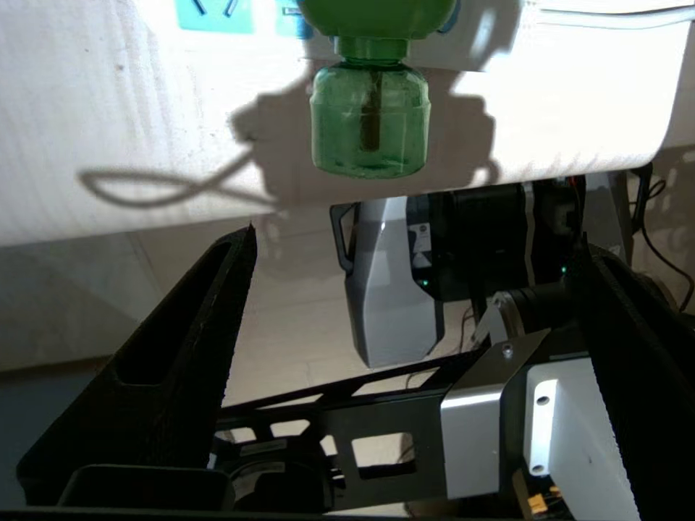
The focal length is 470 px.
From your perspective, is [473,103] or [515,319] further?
[515,319]

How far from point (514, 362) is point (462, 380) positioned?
0.057m

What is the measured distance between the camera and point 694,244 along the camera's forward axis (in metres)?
1.243

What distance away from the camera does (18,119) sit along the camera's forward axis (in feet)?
0.849

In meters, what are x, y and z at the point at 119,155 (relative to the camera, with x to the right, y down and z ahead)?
(-0.129, -0.059, 0.273)

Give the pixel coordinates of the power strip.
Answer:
(215, 14)

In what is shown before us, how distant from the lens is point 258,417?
1.477 feet

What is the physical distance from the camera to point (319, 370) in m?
1.535

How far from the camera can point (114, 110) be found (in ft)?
0.852

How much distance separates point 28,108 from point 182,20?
0.354ft

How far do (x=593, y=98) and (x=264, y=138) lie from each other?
0.187 m

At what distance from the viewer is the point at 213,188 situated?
0.935 ft

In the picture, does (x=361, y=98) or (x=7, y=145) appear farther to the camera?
(x=7, y=145)

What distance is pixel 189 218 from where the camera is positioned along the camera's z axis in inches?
11.66

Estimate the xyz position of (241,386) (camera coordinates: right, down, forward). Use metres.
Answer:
(-0.346, 0.417, 1.559)

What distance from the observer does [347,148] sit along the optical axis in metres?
0.175

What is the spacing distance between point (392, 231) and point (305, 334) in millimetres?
596

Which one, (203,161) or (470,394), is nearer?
(203,161)
